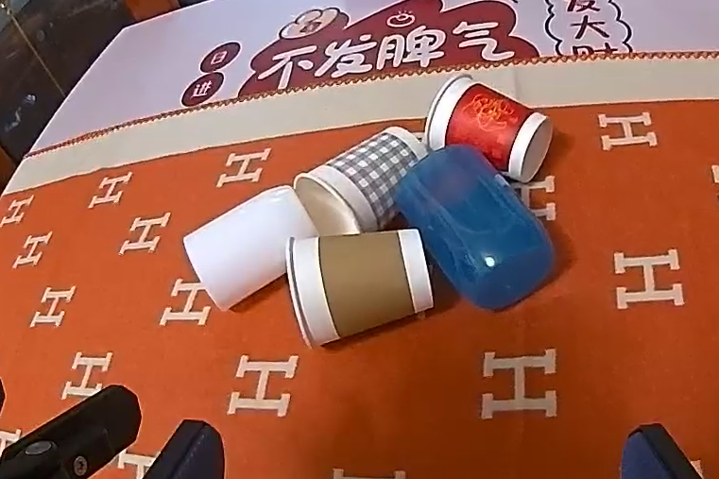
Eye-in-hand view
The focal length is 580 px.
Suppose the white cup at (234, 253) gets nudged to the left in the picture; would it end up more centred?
no

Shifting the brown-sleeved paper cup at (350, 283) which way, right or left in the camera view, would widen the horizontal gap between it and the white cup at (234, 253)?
right

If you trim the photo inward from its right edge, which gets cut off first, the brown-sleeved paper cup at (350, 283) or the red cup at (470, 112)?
the red cup

